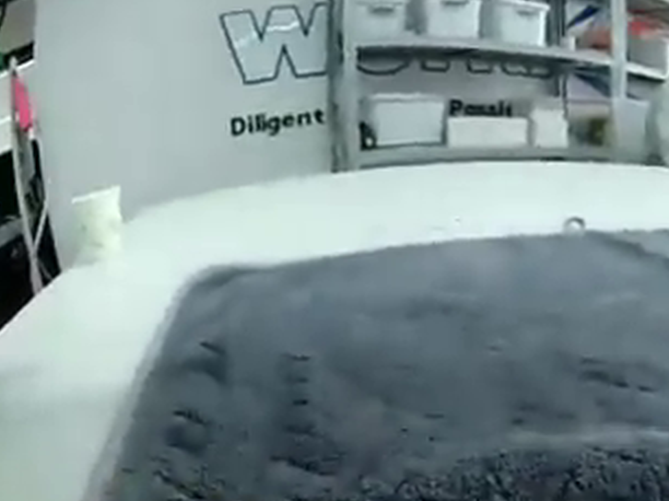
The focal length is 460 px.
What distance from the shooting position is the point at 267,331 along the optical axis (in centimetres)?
24.9

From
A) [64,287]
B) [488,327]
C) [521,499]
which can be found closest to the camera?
[521,499]

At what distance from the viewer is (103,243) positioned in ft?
1.78

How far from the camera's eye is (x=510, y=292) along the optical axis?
10.54 inches

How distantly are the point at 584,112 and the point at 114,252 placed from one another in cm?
301.8

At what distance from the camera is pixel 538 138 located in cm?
248.7

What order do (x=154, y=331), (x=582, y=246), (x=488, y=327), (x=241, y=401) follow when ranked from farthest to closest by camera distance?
(x=582, y=246) → (x=154, y=331) → (x=488, y=327) → (x=241, y=401)

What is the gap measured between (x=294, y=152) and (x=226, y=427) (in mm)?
2568

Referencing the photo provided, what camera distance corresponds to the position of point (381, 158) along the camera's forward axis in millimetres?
2239

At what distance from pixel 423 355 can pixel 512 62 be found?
9.773 ft

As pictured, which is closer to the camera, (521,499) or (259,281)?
(521,499)

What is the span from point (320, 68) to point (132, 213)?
130.2cm

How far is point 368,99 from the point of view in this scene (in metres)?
2.33

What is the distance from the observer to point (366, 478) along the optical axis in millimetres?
137

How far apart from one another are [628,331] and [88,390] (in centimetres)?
30.0

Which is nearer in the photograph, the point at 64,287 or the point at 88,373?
the point at 88,373

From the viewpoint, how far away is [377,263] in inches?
13.51

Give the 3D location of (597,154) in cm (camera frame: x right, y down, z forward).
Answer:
(145.4, -62.6, 232.8)

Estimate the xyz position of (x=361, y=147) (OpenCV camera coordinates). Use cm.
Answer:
(12.3, -53.2, 236.4)

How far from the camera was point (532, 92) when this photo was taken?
2.76 meters

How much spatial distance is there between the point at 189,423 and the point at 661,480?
0.18m

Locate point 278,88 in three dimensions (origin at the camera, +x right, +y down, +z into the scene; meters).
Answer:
(-0.351, -0.934, 2.557)

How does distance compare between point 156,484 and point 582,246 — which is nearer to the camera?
point 156,484
